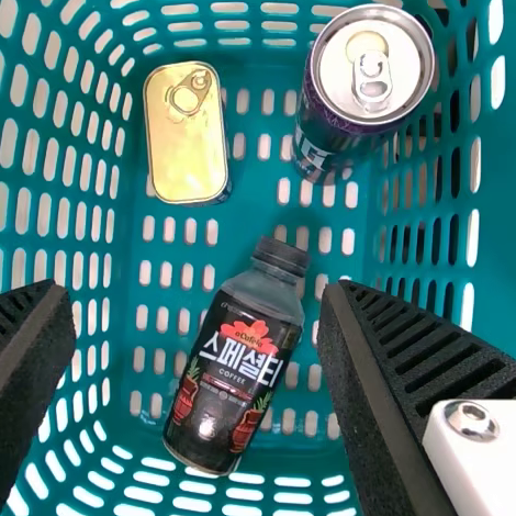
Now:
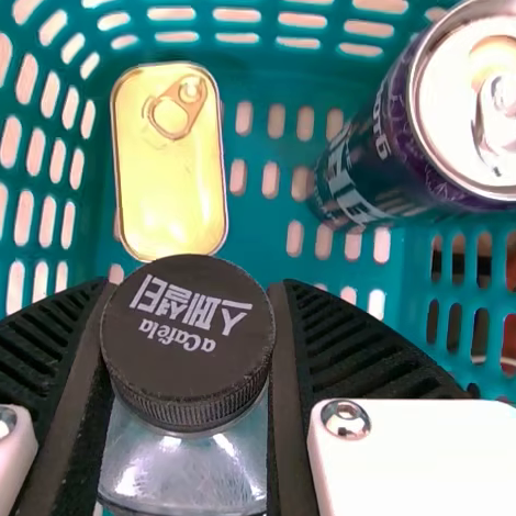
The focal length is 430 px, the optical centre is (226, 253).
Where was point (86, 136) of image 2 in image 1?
[126, 118]
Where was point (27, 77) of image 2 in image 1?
[87, 75]
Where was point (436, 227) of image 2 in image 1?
[386, 174]
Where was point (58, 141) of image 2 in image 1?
[107, 120]
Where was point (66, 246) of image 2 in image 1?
[113, 196]
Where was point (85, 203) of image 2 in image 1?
[126, 168]
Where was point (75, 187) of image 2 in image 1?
[118, 154]
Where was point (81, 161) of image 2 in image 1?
[123, 136]
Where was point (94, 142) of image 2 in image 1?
[132, 122]
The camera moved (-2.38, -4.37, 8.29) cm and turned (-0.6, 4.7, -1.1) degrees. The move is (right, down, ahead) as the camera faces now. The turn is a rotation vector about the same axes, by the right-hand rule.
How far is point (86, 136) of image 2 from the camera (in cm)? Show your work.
Match in image 1: (126, 118)
Lens distortion: small
Without the rotation = (126, 118) rotated by (0.6, -4.7, 1.1) degrees = (90, 108)
Shift in y = 108 - 136 = -28 px
Pixels from centre = 108 - 253 = -145 px
Depth = (focal length * move down - pixels from centre * move ahead) / shift = (430 * (-4.37) - (-145) * 8.29) / (-28) = (-1879.1 - (-1202.05)) / (-28) = -677.05 / (-28) = 24.2 cm
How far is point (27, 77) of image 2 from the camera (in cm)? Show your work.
Match in image 1: (87, 75)
Lens distortion: small
Without the rotation = (87, 75) rotated by (0.6, -4.7, 1.1) degrees = (50, 61)
Shift in x = 50 - 27 = 23 px
Pixels from centre = 50 - 226 = -176 px
Depth = (focal length * move right - pixels from centre * move ahead) / shift = (430 * (-2.38) - (-176) * 8.29) / 23 = (-1023.4 - (-1459.04)) / 23 = 435.64 / 23 = 18.9 cm
